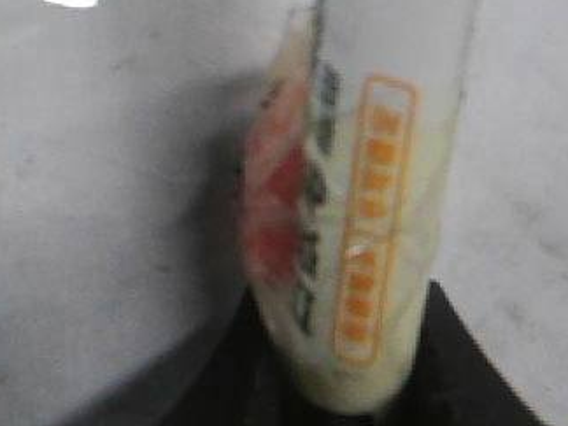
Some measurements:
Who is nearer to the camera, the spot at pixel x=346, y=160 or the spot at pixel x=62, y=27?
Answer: Closer: the spot at pixel x=346, y=160
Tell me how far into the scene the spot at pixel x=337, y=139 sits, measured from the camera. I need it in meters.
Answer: About 0.079 m from the camera.
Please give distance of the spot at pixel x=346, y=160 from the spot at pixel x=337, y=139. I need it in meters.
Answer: It comes to 0.002 m.
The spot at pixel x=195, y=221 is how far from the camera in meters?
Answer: Roughly 0.121 m from the viewpoint.
